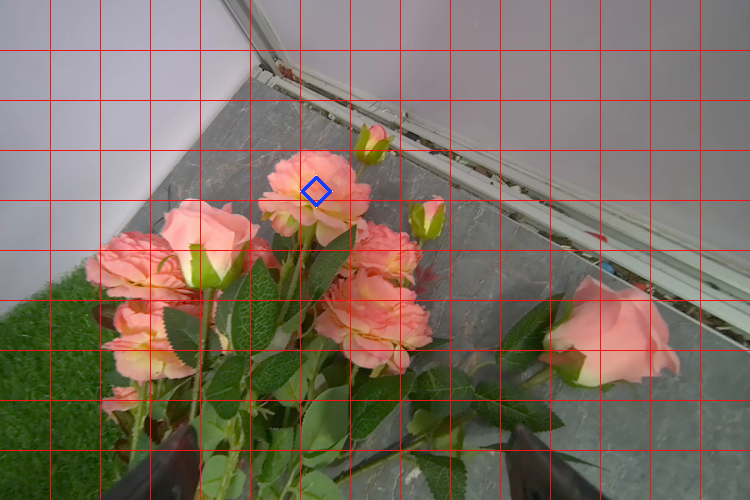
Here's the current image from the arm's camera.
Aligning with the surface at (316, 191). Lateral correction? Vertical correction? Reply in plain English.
To center the surface at (316, 191) on the tool axis, the gripper moves 0.021 m to the left and 0.044 m up.

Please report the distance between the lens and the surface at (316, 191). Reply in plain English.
The surface at (316, 191) appears at a camera distance of 0.190 m.

